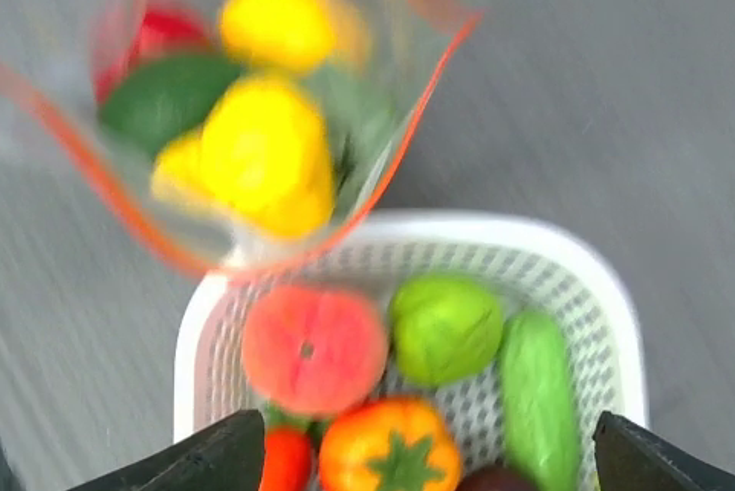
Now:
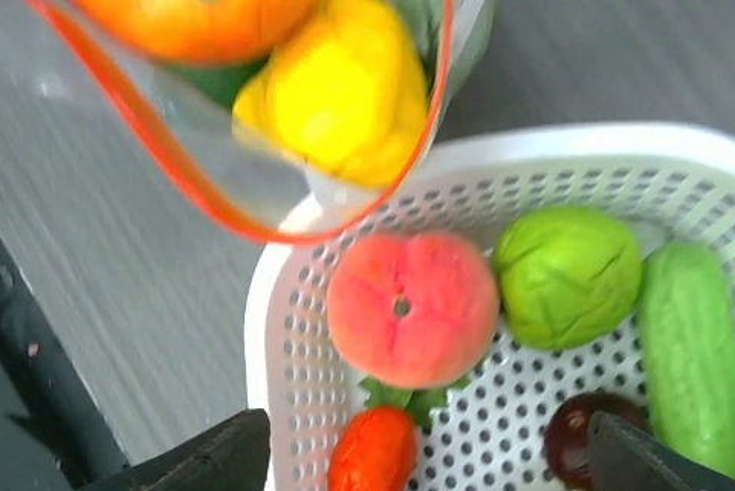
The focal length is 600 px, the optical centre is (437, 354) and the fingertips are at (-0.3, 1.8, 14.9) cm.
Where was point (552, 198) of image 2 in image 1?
[438, 264]
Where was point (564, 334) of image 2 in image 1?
[440, 375]
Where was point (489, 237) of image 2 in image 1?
[386, 290]
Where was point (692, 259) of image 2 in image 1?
[540, 323]
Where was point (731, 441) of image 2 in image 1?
[560, 465]
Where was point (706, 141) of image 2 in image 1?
[555, 239]
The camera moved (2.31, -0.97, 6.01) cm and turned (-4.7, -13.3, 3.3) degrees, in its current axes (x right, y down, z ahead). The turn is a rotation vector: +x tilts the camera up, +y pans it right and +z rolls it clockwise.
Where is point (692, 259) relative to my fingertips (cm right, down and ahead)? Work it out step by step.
Same point in image 1: (540, 323)
Lens distortion: small
Corrected for the turn = (540, 323) rotated by (4.7, 13.3, -3.3) degrees = (690, 259)
Parallax in x = 690 - 692 = -2 px, too small to triangulate
Depth ~ 26.9 cm
Right of the camera = (x - centre x) * depth / focal length = (692 - 437) * 26.9 / 600 = 11.4 cm
Down from the camera = (y - centre y) * depth / focal length = (259 - 354) * 26.9 / 600 = -4.3 cm
Offset = (right, down, depth) - fingertips = (11.4, -4.3, 26.9) - (-0.3, 1.8, 14.9) = (11.7, -6.1, 12.0) cm
Is that point where the fingertips would close? no
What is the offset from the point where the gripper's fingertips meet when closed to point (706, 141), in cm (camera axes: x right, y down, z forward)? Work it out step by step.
Same point in image 1: (555, 239)
Lens distortion: small, but the point shifts too little to triangulate reliably
Depth ~ 22.9 cm
Right of the camera ~ 10.4 cm
Down from the camera ~ -8.2 cm
Offset = (right, down, depth) - fingertips = (10.4, -8.2, 22.9) - (-0.3, 1.8, 14.9) = (10.7, -10.0, 8.0) cm
Is that point where the fingertips would close? no
